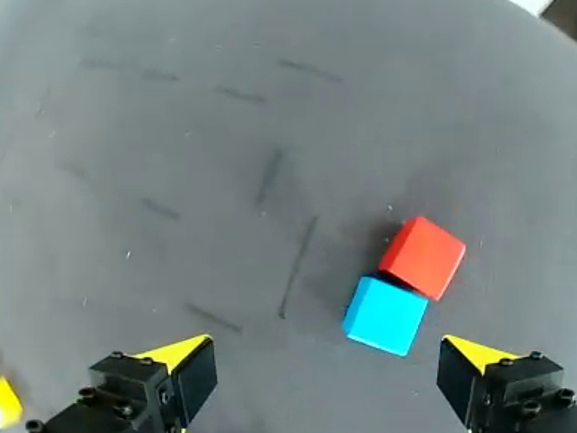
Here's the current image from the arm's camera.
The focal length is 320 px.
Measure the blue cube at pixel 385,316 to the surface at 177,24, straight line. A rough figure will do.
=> Roughly 25 centimeters in a straight line.
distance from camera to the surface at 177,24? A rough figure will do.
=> About 21 centimeters.
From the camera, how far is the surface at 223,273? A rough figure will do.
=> Roughly 17 centimeters.
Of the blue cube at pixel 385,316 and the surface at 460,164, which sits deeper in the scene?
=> My answer is the surface at 460,164.
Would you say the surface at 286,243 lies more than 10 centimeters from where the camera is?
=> yep
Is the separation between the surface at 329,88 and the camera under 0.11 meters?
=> nope
